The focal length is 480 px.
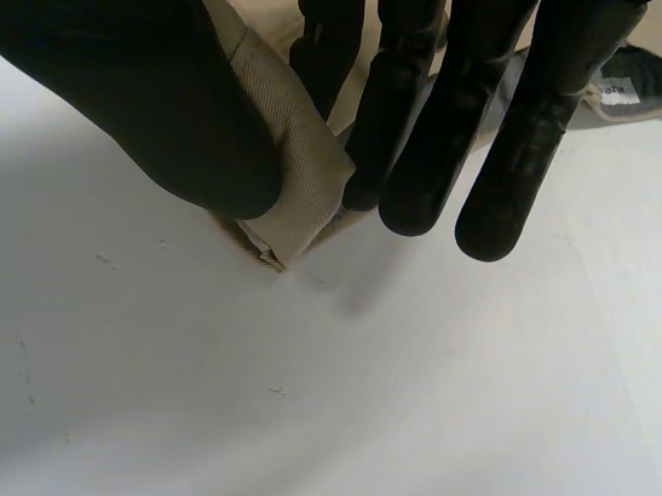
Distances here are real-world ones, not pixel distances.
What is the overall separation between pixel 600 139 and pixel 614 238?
5.6 cm

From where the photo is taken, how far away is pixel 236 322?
0.148 meters

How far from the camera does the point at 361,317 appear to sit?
0.168m

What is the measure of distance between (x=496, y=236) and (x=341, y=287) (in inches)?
2.61

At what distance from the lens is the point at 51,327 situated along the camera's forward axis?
0.416ft

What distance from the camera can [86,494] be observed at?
124 millimetres

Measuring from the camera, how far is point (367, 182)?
13.6 centimetres

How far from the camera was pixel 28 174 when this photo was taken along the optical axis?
13.1cm

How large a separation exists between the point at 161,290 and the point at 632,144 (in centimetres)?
26.8

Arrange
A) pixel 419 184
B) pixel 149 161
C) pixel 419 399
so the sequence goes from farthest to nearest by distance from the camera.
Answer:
pixel 419 399, pixel 419 184, pixel 149 161

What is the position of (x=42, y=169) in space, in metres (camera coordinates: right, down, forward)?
(-0.080, -0.022, 0.133)

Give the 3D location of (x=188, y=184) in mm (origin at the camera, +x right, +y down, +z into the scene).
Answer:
(-24, -11, 80)

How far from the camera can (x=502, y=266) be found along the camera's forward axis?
20.4 centimetres

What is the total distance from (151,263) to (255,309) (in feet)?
0.112

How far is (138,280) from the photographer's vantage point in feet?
0.452

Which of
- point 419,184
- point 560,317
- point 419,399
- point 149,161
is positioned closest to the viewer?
point 149,161

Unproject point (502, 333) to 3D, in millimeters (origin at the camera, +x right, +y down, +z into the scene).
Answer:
(72, 36, 197)

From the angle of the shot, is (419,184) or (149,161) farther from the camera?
(419,184)

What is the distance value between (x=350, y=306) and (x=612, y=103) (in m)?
0.209

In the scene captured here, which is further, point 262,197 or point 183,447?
point 183,447

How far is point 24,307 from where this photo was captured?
125mm

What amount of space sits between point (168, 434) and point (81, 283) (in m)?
0.049

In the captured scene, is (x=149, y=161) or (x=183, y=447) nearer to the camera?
(x=149, y=161)
